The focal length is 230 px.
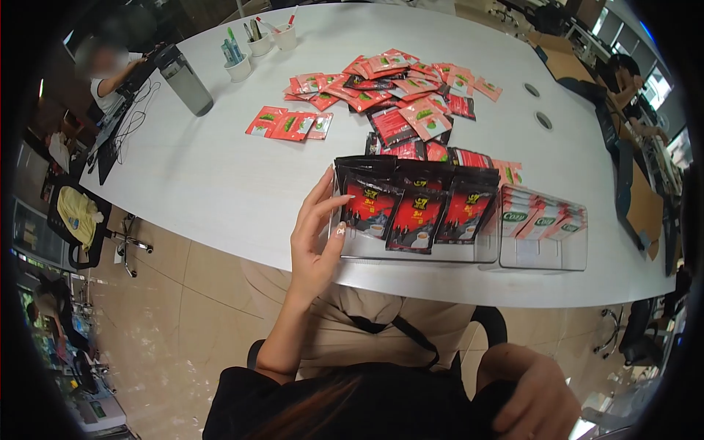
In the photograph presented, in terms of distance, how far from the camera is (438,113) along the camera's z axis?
336mm

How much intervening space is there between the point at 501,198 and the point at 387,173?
0.151m

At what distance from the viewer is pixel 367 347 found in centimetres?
41.7

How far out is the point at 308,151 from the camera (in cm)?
35.9

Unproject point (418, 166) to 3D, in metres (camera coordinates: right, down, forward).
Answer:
(0.069, -0.058, 0.238)

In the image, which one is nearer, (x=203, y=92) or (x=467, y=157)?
(x=467, y=157)

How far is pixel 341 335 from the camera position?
43.1cm

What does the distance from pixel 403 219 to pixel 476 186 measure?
10.1cm

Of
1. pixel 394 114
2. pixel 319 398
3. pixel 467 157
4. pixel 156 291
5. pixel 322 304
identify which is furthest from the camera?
pixel 156 291

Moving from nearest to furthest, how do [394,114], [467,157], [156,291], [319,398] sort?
[319,398]
[467,157]
[394,114]
[156,291]

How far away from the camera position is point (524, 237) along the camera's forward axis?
287mm

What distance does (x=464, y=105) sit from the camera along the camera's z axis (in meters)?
0.370

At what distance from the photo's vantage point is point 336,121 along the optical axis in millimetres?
379

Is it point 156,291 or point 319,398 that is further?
point 156,291

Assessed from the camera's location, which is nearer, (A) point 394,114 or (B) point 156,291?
(A) point 394,114

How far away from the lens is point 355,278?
299 millimetres

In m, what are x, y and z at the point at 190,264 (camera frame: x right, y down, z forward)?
(-1.032, 0.282, 1.095)

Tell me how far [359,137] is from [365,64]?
19.0 cm

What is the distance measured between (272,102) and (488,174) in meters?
0.424

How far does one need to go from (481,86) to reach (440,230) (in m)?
0.388

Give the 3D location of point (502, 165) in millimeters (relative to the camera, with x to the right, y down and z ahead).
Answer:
(262, -96, 335)

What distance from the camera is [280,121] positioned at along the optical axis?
1.238 ft

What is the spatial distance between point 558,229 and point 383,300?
400mm
